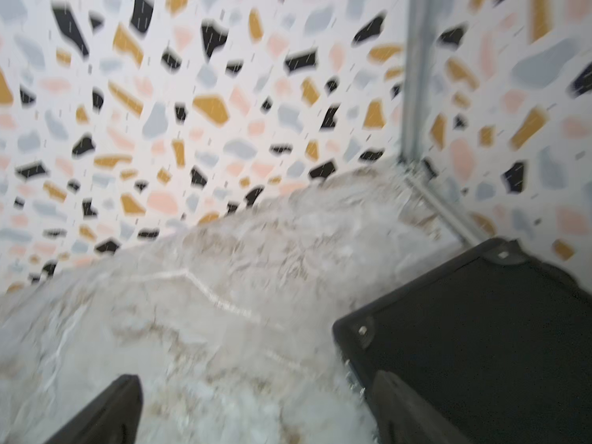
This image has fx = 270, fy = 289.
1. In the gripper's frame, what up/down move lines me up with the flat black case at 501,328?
75 mm down.
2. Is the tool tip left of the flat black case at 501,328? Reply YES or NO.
YES.
